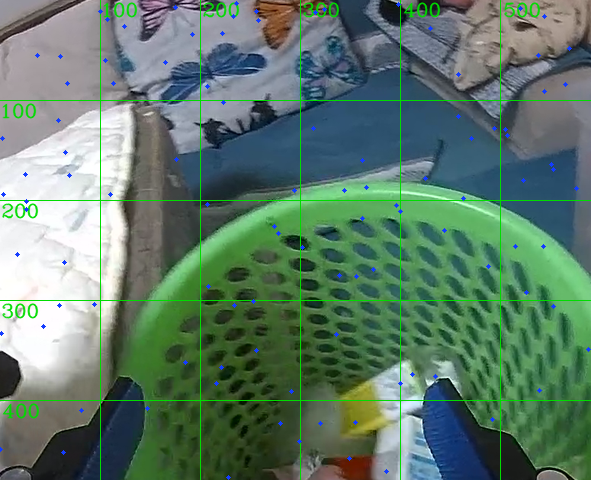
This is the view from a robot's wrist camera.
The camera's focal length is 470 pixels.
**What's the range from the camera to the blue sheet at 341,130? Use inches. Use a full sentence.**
The camera sees the blue sheet at 341,130 at a depth of 40.6 inches.

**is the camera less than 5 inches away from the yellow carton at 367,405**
No

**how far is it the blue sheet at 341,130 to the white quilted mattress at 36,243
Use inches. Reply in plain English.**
Straight-line distance, the blue sheet at 341,130 to the white quilted mattress at 36,243: 30.7 inches.

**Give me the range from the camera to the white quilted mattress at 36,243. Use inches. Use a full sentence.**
The camera sees the white quilted mattress at 36,243 at a depth of 14.7 inches.

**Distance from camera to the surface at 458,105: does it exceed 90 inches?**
No

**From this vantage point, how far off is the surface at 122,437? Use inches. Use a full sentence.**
The estimated depth of the surface at 122,437 from the camera is 3.9 inches.

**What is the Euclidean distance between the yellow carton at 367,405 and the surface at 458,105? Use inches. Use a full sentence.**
Measured point to point, the yellow carton at 367,405 and the surface at 458,105 are 32.8 inches apart.

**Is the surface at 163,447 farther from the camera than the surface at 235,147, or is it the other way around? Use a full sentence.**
Between the surface at 235,147 and the surface at 163,447, the one that lies farther from the camera is the surface at 235,147.

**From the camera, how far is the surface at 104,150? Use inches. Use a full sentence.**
As far as I can tell, the surface at 104,150 is 18.9 inches from the camera.

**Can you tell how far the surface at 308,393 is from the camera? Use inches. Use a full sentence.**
From the viewpoint of this photo, the surface at 308,393 is 15.2 inches away.

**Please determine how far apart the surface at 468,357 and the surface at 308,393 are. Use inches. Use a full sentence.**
The distance from the surface at 468,357 to the surface at 308,393 is 5.4 inches.

